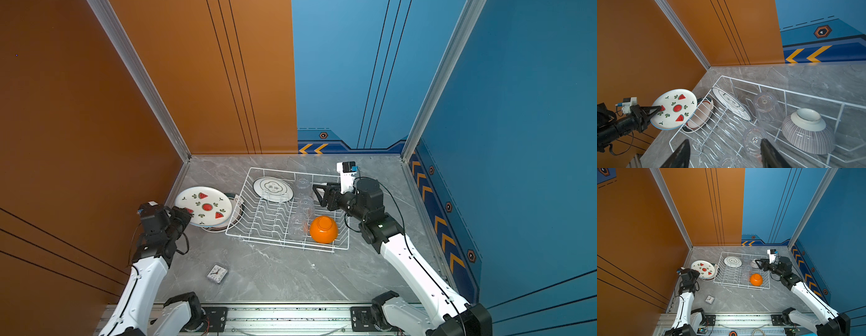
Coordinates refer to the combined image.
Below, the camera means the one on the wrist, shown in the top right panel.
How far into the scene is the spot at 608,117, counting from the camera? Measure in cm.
32.1 centimeters

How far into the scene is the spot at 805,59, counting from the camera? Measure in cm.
49.9 centimeters

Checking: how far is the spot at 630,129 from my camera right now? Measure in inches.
14.2 inches

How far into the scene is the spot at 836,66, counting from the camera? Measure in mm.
410 millimeters

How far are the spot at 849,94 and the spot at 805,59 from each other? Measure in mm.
210 millimeters

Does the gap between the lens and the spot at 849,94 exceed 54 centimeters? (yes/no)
No

